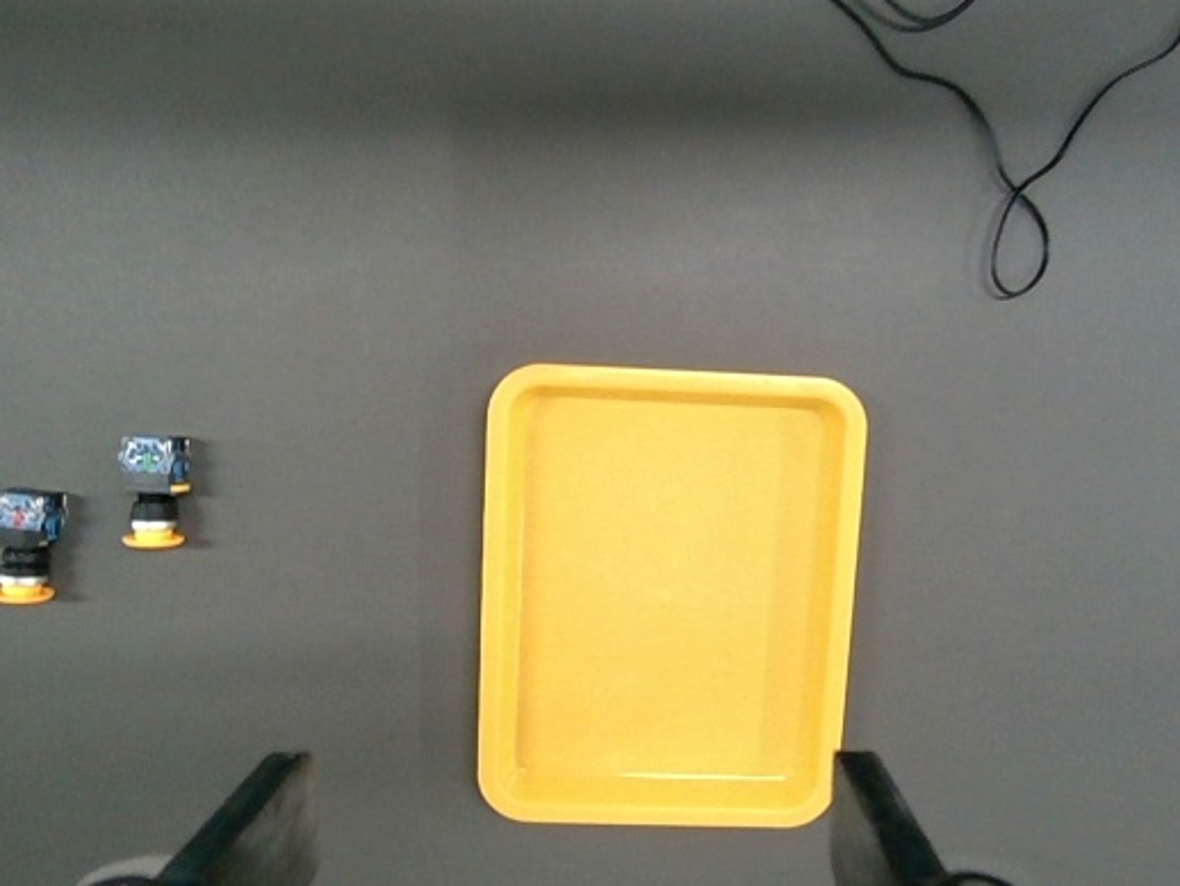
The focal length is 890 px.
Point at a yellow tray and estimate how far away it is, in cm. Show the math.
Location: (677, 509)
Opposite edges: (660, 823), (678, 373)
Size in the image = √((678 − 660)² + (823 − 373)²) = 450 px
True size ≈ 33.6 cm
Distance = focal length × true size ÷ size in the image = 890 × 33.6 ÷ 450 = 66.5 cm
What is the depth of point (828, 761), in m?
0.66
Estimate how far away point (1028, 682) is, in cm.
67.9
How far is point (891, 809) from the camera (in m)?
0.13
